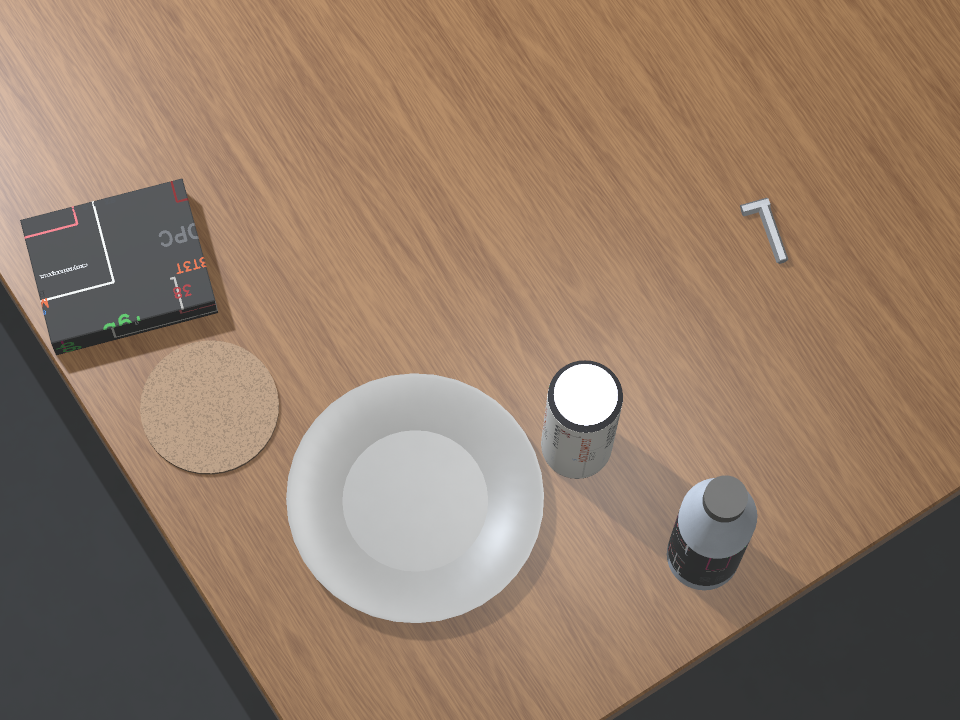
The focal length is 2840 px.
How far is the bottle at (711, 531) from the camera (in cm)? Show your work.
Real size ≈ 5.2 cm
Edges: (677, 517), (746, 547)
Apparent size = √((746 - 677)² + (547 - 517)²) = 75 px
Distance from the camera = focal length × real size / apparent size = 2840 × 5.2 / 75 = 196.9 cm
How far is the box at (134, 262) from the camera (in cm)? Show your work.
Real size ≈ 12.5 cm
Edges: (37, 287), (200, 245)
Apparent size = √((200 - 37)² + (287 - 245)²) = 168 px
Distance from the camera = focal length × real size / apparent size = 2840 × 12.5 / 168 = 211.3 cm
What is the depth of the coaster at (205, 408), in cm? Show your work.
Real size ≈ 10.2 cm
Edges: (148, 437), (271, 376)
Apparent size = √((271 - 148)² + (437 - 376)²) = 137 px
Distance from the camera = focal length × real size / apparent size = 2840 × 10.2 / 137 = 211.4 cm
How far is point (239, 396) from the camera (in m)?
2.122
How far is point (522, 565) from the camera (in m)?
2.076
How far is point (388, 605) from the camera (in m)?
2.067
